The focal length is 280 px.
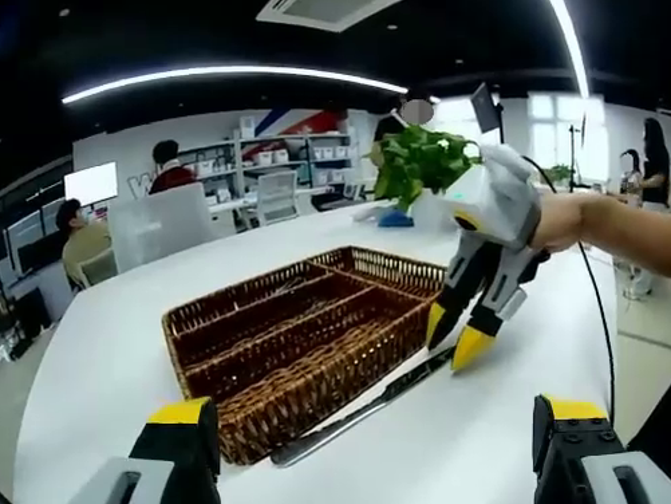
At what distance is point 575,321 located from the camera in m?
0.273

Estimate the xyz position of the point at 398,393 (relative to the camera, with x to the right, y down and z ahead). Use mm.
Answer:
(56, 128, 230)

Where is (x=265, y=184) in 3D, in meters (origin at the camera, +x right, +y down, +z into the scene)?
(-0.669, -0.651, 2.609)

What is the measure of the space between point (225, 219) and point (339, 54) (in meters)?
2.821

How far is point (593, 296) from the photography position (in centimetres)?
31.4

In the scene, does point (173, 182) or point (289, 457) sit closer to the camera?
point (289, 457)

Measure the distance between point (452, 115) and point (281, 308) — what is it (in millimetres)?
5395

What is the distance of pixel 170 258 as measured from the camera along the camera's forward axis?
91.5 centimetres

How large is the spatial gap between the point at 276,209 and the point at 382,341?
263.1 centimetres

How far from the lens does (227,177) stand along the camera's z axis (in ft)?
14.986

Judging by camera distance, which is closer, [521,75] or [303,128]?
[521,75]

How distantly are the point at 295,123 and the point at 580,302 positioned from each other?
5456 mm

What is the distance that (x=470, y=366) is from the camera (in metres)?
0.247

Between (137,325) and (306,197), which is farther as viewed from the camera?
(306,197)

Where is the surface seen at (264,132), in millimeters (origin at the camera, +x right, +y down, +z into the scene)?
(-1324, -2200, 4762)

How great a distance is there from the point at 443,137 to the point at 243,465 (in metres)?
0.794

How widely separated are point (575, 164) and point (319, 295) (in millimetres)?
3082

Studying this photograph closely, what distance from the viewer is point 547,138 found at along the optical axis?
3.503 meters

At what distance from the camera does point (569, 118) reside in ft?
10.064

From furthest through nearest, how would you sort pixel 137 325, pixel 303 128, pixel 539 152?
pixel 303 128 → pixel 539 152 → pixel 137 325

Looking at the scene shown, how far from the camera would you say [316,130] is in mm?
5246

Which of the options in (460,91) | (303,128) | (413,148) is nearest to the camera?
(413,148)

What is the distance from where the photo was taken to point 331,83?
14.849 feet
